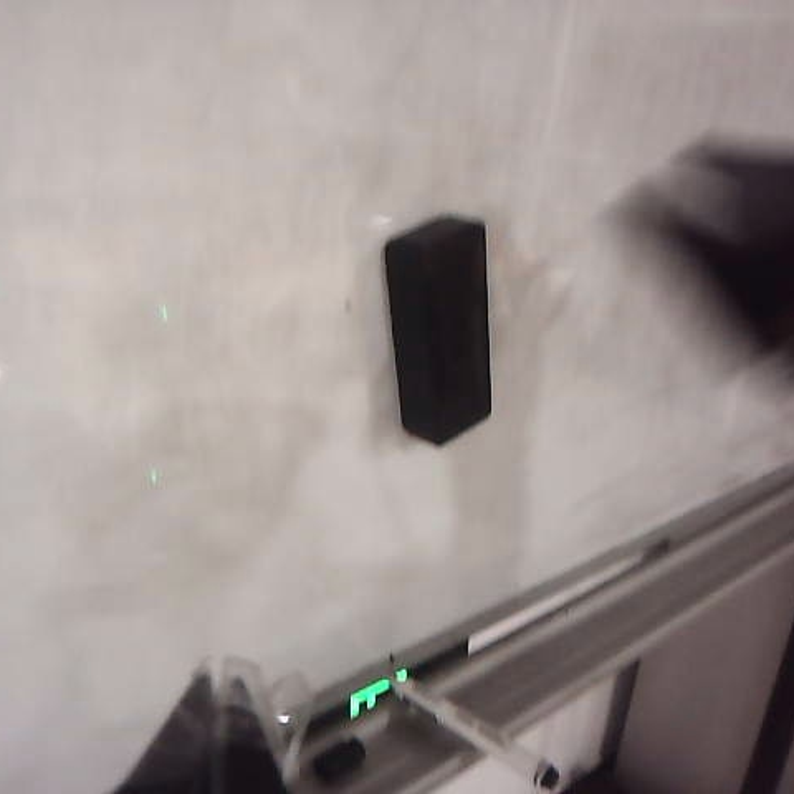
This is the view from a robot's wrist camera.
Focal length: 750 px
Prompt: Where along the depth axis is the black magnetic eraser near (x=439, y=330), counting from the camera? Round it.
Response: 41 cm

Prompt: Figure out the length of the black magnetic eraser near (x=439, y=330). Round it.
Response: 13 cm

